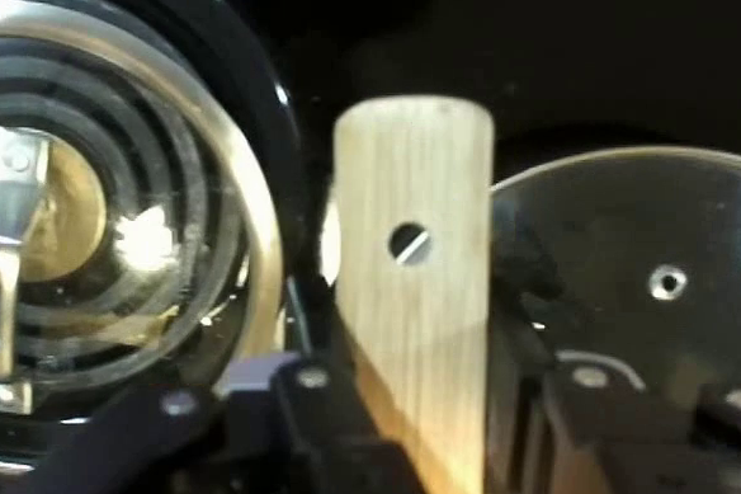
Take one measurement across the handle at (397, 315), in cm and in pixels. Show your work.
Physical span ≈ 2.4 cm
Endpoints: (340, 314), (487, 318)
Span in pixels = √((487 − 340)² + (318 − 314)²) = 147 px
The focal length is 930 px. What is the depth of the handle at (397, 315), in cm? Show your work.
Depth = focal length × physical span ÷ span in pixels = 930 × 2.4 ÷ 147 = 15.2 cm
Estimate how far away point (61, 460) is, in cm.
10.8
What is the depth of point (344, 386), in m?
0.127
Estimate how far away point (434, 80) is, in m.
0.318
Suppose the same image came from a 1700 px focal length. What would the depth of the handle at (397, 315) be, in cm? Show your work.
Depth = focal length × physical span ÷ span in pixels = 1700 × 2.4 ÷ 147 = 27.8 cm
